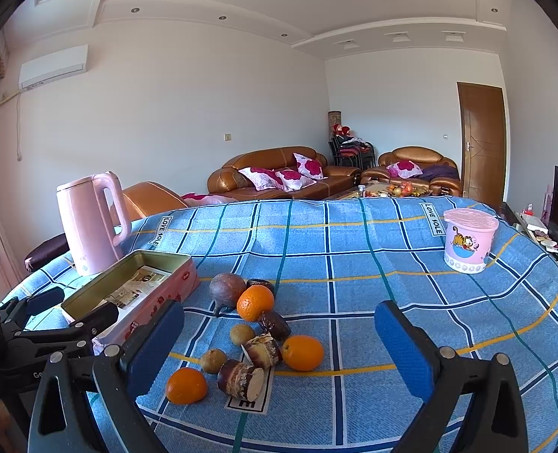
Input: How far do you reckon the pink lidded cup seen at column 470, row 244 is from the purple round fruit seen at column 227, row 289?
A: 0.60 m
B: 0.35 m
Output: B
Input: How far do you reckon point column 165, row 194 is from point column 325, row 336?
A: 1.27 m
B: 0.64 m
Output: A
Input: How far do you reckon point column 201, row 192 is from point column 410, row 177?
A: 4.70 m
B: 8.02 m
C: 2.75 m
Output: C
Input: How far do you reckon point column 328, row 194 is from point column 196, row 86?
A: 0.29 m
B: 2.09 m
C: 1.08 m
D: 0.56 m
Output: B
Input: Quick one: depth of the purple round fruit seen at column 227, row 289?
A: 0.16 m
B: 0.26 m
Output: B
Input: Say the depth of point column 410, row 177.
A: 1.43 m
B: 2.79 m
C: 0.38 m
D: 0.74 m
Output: B
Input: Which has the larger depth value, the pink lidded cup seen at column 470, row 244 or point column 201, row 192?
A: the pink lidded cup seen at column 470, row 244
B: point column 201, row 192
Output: B
